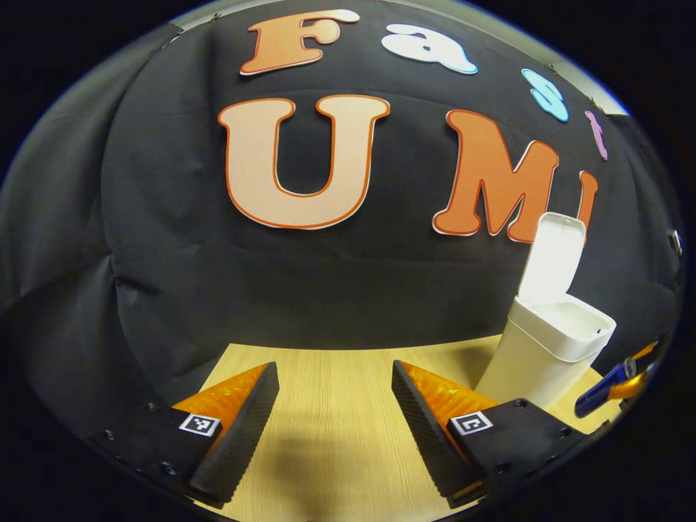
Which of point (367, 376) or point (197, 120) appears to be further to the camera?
point (367, 376)

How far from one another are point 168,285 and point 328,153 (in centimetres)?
43.3

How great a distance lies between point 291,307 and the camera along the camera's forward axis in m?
0.498

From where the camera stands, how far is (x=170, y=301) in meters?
0.385

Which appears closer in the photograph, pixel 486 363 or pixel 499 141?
pixel 499 141

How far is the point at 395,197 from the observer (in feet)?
1.318

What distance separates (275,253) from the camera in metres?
0.432

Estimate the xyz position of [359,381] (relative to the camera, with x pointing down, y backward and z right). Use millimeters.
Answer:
(337, -502, 32)

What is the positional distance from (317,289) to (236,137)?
37.7cm

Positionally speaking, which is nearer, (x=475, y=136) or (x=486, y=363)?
(x=475, y=136)

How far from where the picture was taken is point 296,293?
48.1 cm

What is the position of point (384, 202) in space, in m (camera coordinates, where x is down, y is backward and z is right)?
(-0.120, -0.405, 0.067)

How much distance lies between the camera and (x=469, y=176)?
388 millimetres

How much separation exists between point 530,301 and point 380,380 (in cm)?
41.0

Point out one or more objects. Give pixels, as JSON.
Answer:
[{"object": "bin", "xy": [544, 354]}, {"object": "blue can", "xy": [602, 391]}]

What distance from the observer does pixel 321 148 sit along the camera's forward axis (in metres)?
0.351

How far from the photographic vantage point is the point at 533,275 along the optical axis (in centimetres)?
34.9

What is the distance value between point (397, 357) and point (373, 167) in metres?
0.535
